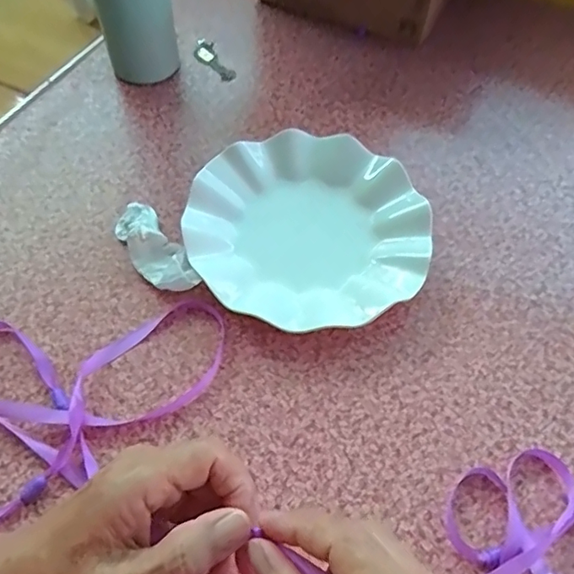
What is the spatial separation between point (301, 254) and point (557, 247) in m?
0.21

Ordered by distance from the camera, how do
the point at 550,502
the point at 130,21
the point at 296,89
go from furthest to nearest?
1. the point at 296,89
2. the point at 130,21
3. the point at 550,502

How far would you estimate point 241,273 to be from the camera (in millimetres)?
385

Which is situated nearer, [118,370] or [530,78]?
[118,370]

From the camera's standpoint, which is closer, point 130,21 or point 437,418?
point 437,418

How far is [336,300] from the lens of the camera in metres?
0.38

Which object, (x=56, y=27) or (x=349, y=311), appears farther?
(x=56, y=27)

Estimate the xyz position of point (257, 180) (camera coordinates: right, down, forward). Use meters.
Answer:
(-0.024, -0.088, 0.433)

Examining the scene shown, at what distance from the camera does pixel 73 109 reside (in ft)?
1.59

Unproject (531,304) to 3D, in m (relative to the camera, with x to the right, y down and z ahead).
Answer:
(0.182, 0.013, 0.393)

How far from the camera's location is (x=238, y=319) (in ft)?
1.24

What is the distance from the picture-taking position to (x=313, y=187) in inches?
17.27

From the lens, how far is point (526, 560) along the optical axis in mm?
291

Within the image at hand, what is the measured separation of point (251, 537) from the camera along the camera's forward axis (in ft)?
0.79

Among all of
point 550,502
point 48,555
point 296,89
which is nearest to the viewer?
point 48,555

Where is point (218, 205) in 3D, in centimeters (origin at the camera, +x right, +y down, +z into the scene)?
(-5.4, -6.4, 41.3)

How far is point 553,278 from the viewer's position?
15.93 inches

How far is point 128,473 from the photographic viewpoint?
0.774ft

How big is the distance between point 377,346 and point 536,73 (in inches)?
14.22

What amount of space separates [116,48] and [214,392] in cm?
32.6

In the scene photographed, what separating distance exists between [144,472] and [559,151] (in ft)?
1.46

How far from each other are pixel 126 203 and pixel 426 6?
34.1cm

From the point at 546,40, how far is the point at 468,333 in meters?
0.38
